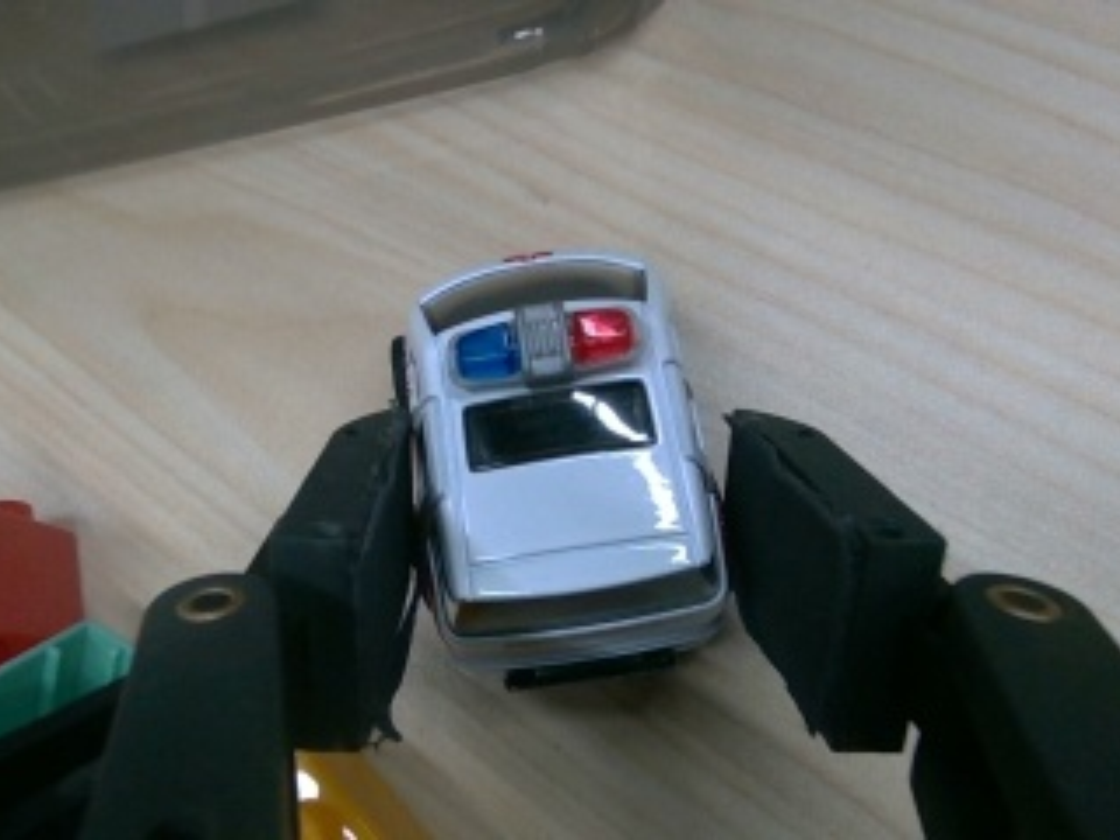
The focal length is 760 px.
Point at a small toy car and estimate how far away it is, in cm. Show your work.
Position in the image: (575, 582)
Endpoints: (421, 486), (701, 444)
Apparent size = sqrt((701 - 421)^2 + (486 - 444)^2) = 283 px
Real size: about 3.2 cm
Distance from the camera = focal length * real size / apparent size = 760 * 3.2 / 283 = 8.6 cm
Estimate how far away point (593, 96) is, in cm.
14.7
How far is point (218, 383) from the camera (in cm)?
13.5
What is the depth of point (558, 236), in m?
0.14
